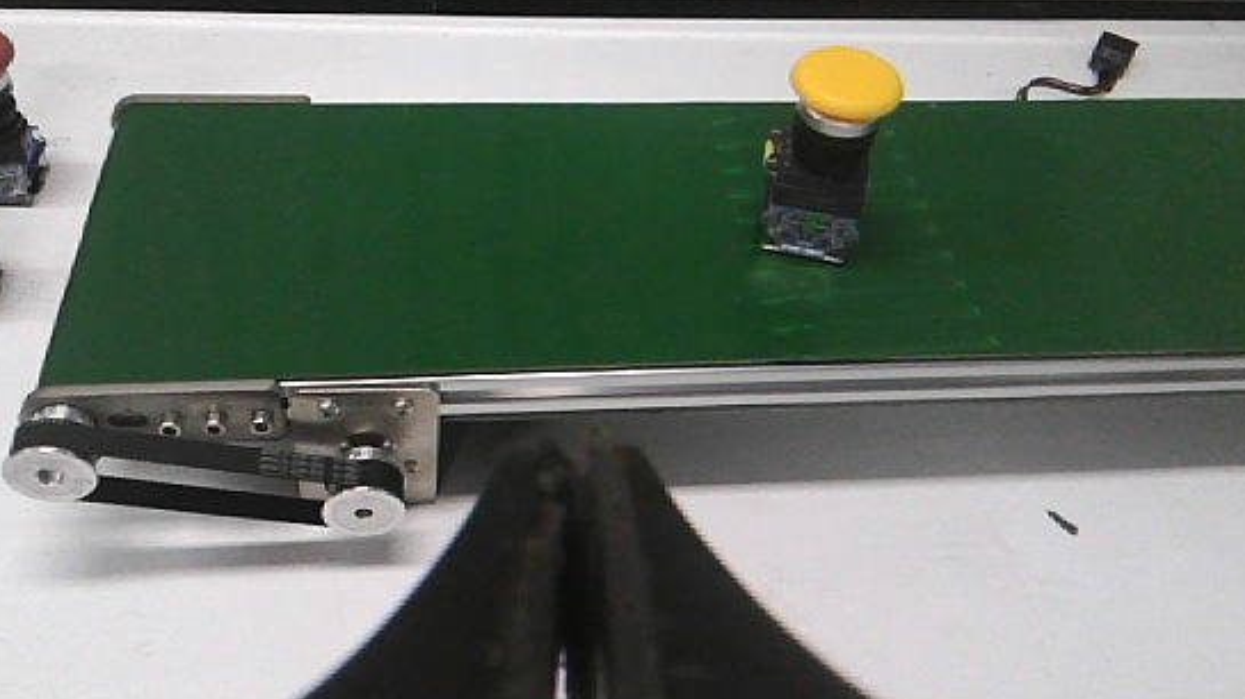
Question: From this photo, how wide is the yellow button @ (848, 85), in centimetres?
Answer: approx. 3.8 centimetres

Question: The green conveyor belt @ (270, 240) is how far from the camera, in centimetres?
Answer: approx. 41.7 centimetres

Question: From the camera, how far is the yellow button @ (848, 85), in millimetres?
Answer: approx. 398 millimetres

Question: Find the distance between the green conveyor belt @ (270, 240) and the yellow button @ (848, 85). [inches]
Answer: approx. 8.5 inches

